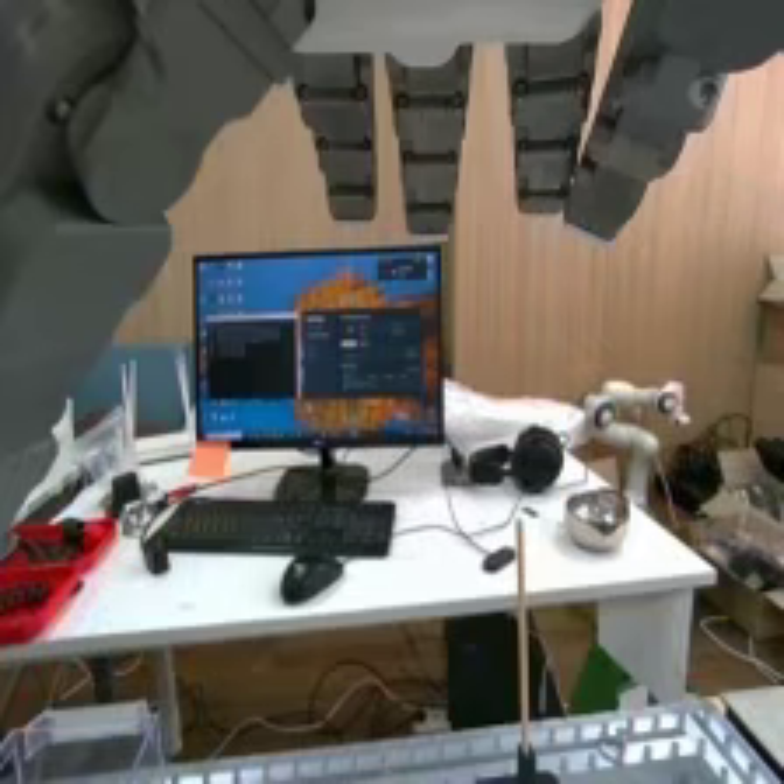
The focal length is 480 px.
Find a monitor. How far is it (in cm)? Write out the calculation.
Position in the image: (320, 348)
Edge pixels: (196, 361), (437, 355)
Span in pixels = sqrt((437 - 196)**2 + (361 - 355)**2) = 241 px
True span ~ 53.0 cm
Depth = focal length * true span / span in pixels = 480 * 53.0 / 241 = 105.6 cm
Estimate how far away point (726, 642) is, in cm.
182.2
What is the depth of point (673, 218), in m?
2.750
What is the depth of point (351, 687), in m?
1.642
